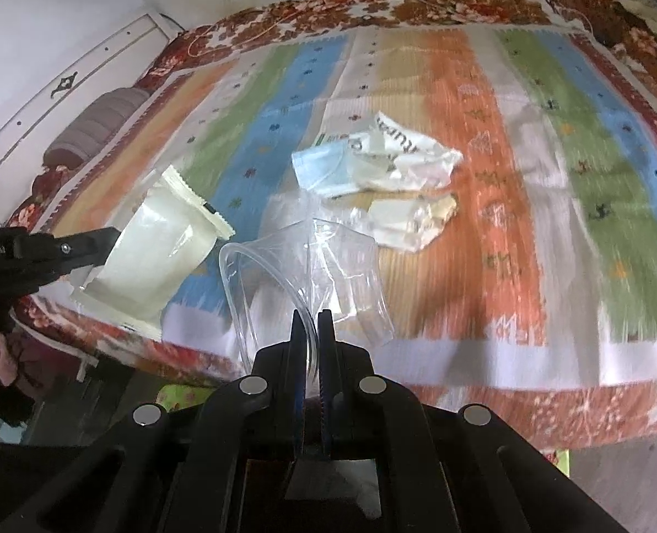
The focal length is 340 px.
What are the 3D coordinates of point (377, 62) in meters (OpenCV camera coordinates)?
(0.109, -0.421, 0.608)

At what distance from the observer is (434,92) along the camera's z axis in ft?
1.604

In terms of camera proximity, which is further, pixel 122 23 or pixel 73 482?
pixel 122 23

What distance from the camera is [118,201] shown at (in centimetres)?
54.6

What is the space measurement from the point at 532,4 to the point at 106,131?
1.362m

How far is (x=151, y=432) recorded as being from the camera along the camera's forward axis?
0.201 feet

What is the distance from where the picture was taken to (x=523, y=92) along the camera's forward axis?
451mm

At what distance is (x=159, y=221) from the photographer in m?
0.157

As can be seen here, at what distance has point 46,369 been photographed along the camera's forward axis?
633 millimetres

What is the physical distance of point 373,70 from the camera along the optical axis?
58.9 centimetres

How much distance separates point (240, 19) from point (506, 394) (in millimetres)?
1421

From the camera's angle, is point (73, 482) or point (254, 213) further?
point (254, 213)

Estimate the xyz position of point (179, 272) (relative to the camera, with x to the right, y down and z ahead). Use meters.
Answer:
(-0.081, 0.004, 0.173)

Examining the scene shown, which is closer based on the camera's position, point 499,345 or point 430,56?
point 499,345

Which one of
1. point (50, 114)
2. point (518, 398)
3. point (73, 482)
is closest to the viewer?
point (73, 482)

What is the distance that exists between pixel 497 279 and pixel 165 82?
1.179m

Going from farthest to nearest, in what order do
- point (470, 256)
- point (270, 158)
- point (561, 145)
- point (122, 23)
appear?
point (122, 23), point (270, 158), point (561, 145), point (470, 256)

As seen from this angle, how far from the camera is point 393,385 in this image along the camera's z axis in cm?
8.2

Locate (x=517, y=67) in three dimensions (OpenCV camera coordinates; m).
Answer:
(0.384, -0.381, 0.507)

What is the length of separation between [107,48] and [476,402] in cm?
158.2

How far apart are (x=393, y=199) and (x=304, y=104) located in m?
0.310

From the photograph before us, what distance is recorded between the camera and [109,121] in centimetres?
82.3
